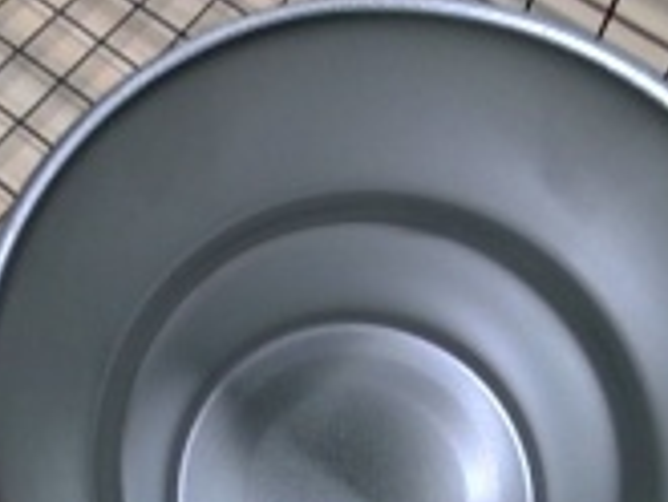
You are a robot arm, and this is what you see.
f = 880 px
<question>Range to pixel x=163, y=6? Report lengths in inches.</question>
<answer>About 8 inches from the camera.</answer>
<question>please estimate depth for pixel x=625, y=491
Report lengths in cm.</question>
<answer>10 centimeters from the camera.</answer>
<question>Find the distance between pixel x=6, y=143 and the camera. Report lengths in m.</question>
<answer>Close to 0.18 meters.</answer>
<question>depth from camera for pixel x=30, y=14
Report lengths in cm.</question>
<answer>20 centimeters.</answer>
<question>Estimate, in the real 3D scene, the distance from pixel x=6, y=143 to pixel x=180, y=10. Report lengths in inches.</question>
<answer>Approximately 2 inches.</answer>
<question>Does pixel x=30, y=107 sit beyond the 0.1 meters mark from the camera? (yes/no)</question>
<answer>Yes.</answer>
